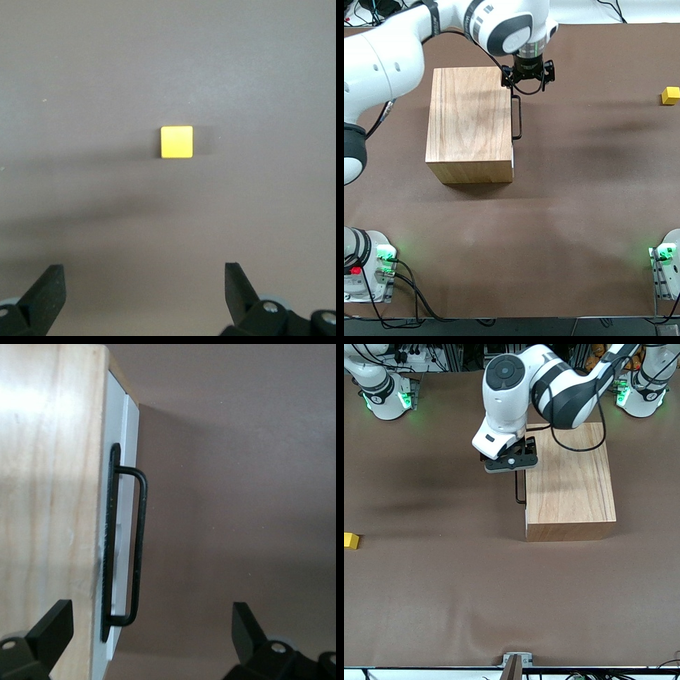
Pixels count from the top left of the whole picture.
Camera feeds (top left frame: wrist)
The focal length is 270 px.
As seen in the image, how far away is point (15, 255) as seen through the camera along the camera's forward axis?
53.1cm

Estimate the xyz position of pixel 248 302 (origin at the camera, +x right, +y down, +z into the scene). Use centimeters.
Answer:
(3.3, 5.6, 11.3)

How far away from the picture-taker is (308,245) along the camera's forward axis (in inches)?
20.19

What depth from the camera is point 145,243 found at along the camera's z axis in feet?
1.709

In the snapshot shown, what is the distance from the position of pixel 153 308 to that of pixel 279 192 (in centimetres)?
33.8

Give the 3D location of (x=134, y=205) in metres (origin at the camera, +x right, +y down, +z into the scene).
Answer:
(-0.062, 0.071, 0.508)

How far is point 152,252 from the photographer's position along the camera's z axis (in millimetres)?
523

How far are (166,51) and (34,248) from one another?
0.447m

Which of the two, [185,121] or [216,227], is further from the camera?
[216,227]

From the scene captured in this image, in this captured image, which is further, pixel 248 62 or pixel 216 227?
pixel 216 227

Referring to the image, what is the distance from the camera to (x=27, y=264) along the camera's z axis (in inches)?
21.05

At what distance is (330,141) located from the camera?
1.566 feet

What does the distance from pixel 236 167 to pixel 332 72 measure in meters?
0.222

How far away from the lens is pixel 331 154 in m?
0.481

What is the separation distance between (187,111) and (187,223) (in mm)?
204

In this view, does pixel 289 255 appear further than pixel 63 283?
Yes

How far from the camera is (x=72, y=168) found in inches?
19.58
